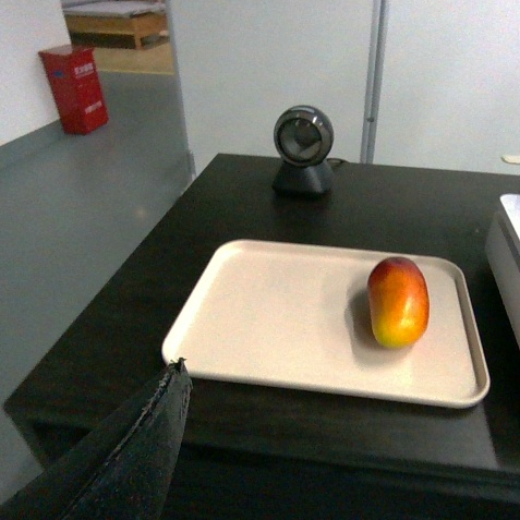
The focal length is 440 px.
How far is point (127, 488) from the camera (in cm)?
7.6
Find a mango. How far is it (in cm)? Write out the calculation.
Pixel: (397, 290)
Opposite edges: (369, 301), (428, 301)
Size in pixels = 428 - 369 = 59 px
Real size ≈ 5.7 cm
Distance = focal length · real size / size in pixels = 440 · 5.7 / 59 = 42.5 cm
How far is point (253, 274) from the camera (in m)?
0.523
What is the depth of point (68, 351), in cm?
42.2
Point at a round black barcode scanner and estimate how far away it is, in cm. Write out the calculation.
Pixel: (303, 133)
Opposite edges: (302, 195), (304, 106)
Size in pixels = √((304 - 302)² + (195 - 106)²) = 89 px
Real size ≈ 13.1 cm
Distance = focal length · real size / size in pixels = 440 · 13.1 / 89 = 64.8 cm
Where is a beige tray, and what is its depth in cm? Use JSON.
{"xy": [276, 313], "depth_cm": 46.7}
